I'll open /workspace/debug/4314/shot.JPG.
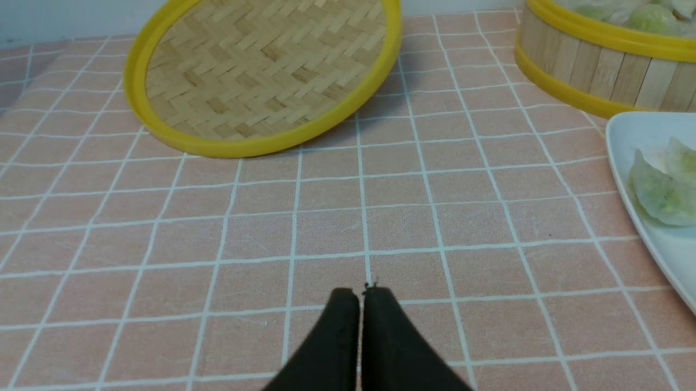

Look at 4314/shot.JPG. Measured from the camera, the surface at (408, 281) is 295 mm away.
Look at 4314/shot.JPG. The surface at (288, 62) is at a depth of 463 mm.
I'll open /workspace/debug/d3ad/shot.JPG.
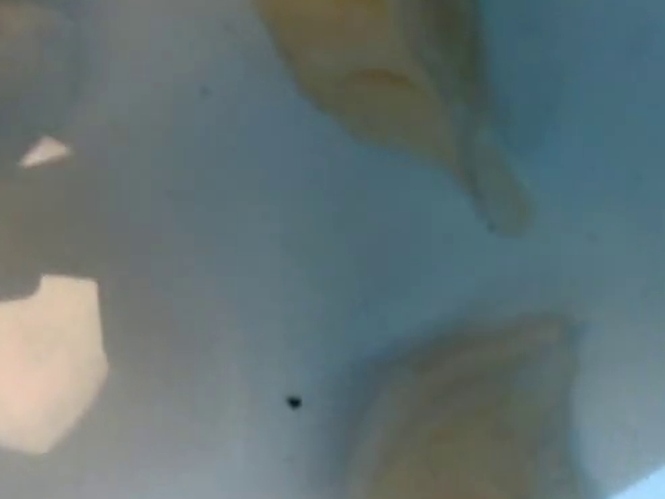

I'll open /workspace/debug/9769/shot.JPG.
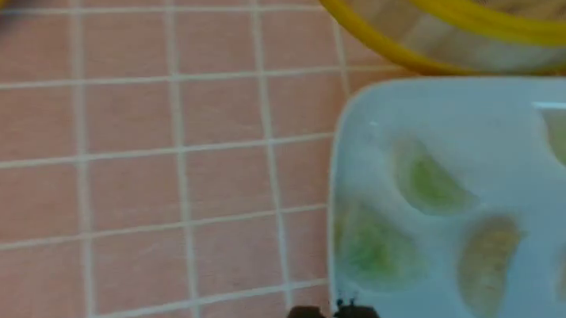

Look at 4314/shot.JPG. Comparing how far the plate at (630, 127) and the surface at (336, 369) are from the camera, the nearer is the surface at (336, 369).
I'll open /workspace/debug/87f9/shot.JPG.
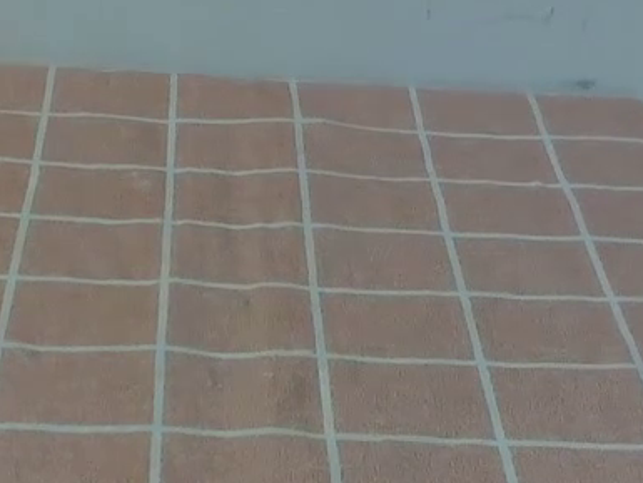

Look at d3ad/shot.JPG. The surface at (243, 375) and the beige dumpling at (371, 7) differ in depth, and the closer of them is the beige dumpling at (371, 7).
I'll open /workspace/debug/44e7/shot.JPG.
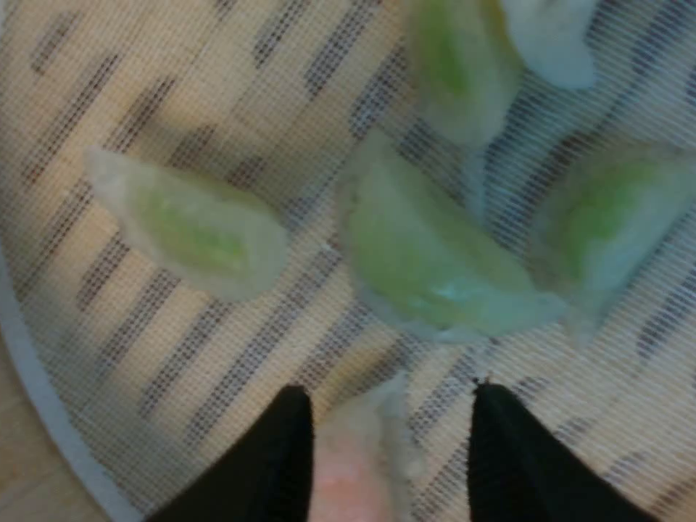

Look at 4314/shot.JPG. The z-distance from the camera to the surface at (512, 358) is 254 mm.
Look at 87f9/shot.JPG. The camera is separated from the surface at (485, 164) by 569 mm.
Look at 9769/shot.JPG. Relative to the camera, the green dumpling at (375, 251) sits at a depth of 354 mm.
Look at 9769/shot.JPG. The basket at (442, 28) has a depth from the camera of 369 mm.
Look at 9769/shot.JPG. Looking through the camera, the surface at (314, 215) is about 382 mm away.
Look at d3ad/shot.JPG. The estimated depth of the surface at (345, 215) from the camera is 128 mm.
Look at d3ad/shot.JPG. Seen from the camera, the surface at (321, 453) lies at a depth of 138 mm.
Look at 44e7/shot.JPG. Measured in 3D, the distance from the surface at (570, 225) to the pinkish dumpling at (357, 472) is 75 mm.
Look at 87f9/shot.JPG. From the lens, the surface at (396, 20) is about 612 mm away.
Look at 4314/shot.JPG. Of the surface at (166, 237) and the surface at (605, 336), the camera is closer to the surface at (605, 336).
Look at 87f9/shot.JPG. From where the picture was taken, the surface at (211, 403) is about 420 mm away.
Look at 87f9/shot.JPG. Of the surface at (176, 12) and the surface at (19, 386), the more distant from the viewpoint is the surface at (176, 12).
